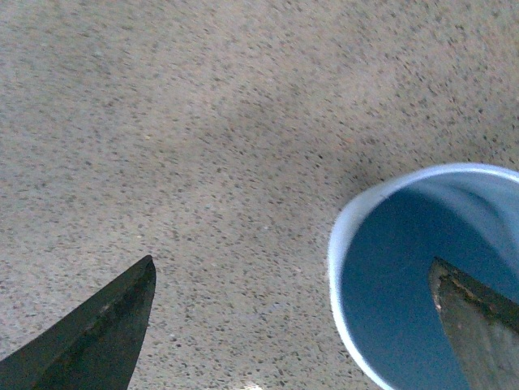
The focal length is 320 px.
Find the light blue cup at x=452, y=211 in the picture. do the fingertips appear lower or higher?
In the picture, the fingertips appear lower than the light blue cup at x=452, y=211.

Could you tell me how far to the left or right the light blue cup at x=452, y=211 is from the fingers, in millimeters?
Seen from the wrist camera, the light blue cup at x=452, y=211 is offset from the fingertips by 82 mm right.

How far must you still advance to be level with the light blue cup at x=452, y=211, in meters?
The light blue cup at x=452, y=211 lies ahead of the gripper tips, along the gripper axis, by 0.050 m.

